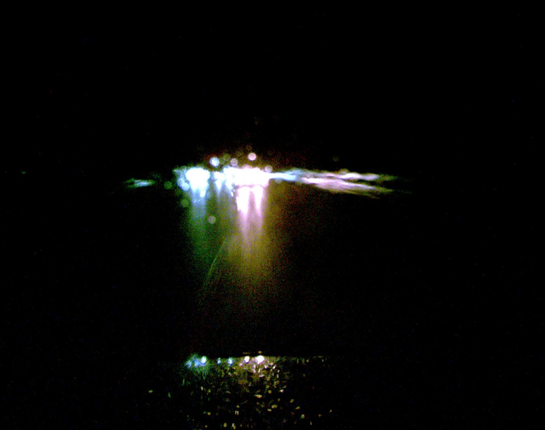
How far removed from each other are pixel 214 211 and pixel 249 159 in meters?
58.8

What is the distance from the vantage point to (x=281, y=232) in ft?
31.2

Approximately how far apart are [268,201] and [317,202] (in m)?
2.52

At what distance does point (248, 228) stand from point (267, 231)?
0.86 meters

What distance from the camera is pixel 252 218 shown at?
12.0m

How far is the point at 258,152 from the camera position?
2747 inches

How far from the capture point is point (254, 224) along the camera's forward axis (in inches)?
421

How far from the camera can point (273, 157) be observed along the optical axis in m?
61.4

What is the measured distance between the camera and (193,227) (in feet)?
35.5

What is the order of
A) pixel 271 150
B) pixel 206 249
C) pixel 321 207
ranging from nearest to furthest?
1. pixel 206 249
2. pixel 321 207
3. pixel 271 150

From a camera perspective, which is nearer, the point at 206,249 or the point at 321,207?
the point at 206,249

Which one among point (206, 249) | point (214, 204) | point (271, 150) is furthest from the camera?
point (271, 150)

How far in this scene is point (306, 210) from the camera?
43.9 feet

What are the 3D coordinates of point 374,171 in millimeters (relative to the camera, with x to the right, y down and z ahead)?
(7101, -2976, 24826)

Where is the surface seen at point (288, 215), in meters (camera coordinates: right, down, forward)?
(0.55, 0.02, 12.33)

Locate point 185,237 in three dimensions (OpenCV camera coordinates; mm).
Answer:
(-2216, 561, 9342)

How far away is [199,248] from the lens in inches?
314

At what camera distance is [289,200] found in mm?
17388

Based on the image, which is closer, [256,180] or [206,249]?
[206,249]

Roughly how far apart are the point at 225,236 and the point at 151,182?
29296 millimetres

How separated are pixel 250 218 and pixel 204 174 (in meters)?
45.9

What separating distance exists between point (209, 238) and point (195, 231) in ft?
5.00

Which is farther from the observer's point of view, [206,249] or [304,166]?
[304,166]
